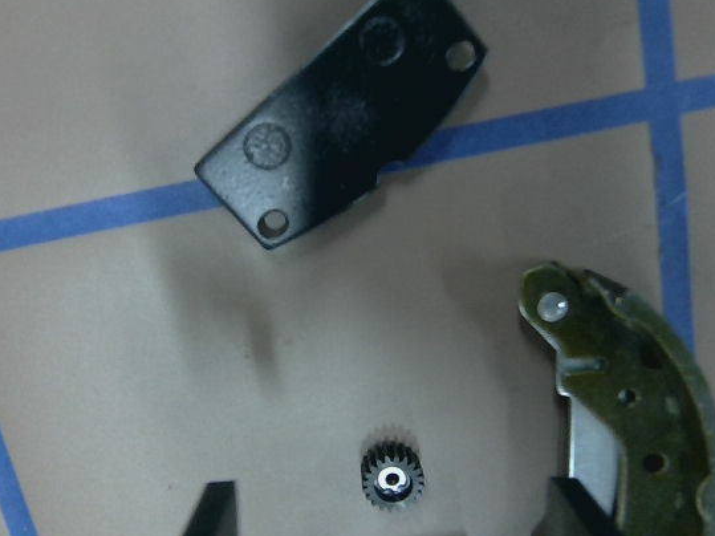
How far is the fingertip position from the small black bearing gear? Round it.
About 0.05 m
